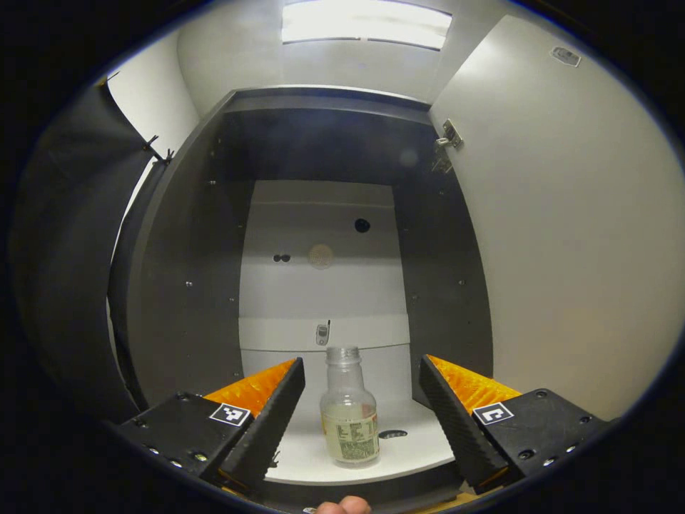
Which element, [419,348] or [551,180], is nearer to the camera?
[551,180]

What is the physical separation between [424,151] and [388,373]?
1.498ft

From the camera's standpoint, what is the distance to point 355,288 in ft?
1.400

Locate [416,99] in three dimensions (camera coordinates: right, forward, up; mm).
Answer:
(109, 270, 289)

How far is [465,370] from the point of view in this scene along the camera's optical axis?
0.106 m

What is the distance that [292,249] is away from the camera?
1.429ft

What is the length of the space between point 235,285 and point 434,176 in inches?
15.24

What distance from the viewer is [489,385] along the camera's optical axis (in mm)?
83

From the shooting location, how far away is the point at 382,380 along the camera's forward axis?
37.9 centimetres

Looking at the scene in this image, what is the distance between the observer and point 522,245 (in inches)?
5.91

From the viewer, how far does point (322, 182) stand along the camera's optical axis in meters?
0.484

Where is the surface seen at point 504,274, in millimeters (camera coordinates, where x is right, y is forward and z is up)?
(149, 173, -19)

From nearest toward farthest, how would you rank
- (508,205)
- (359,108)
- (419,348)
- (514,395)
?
(514,395)
(508,205)
(359,108)
(419,348)

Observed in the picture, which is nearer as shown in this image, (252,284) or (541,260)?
(541,260)

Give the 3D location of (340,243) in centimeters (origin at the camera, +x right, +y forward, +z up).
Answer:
(-0.5, 45.0, 3.1)

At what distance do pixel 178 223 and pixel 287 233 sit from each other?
262mm

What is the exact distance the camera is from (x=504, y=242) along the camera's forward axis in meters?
0.172

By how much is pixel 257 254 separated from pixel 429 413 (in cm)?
47.2

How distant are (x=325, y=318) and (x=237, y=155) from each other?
0.365m

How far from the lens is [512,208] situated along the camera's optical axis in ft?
0.519

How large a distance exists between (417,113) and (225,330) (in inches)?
19.15

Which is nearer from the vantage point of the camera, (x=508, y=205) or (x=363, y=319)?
(x=508, y=205)

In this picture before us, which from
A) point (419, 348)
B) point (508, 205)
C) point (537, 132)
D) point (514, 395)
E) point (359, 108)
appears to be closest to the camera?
point (514, 395)
